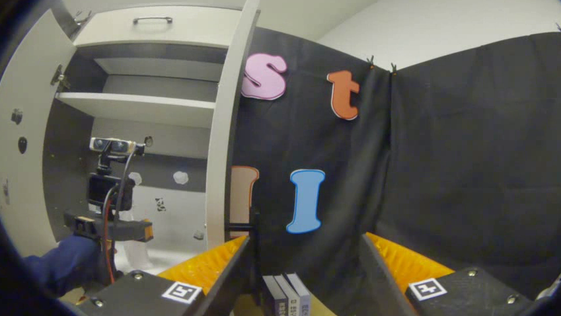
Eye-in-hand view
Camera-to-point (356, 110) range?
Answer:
37.1 inches
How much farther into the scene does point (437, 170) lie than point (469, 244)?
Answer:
8.5 inches
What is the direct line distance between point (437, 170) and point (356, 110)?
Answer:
19.5 inches
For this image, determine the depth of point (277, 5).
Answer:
54.1 inches
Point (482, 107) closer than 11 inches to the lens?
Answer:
No
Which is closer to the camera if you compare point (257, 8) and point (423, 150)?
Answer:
Point (257, 8)
